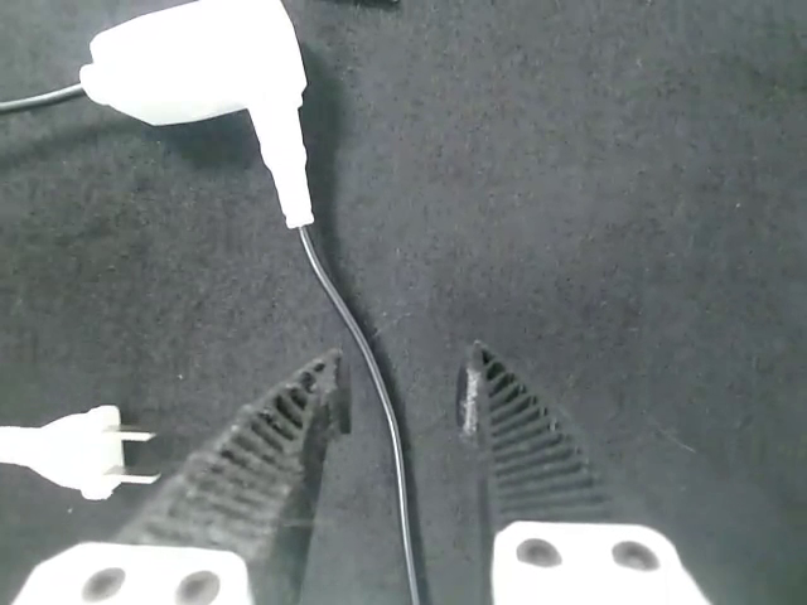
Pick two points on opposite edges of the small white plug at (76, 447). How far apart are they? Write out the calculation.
Actual size ≈ 2.4 cm
Endpoints: (70, 415), (87, 498)
Size in pixels = √((87 − 70)² + (498 − 415)²) = 85 px
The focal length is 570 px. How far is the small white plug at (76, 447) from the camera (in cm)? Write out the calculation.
Distance = focal length × actual size ÷ size in pixels = 570 × 2.4 ÷ 85 = 16.1 cm
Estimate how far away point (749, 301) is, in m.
0.166
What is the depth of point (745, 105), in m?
0.166
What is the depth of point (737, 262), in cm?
16.6
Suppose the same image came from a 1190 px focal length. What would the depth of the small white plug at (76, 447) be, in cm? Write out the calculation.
Distance = focal length × actual size ÷ size in pixels = 1190 × 2.4 ÷ 85 = 33.6 cm
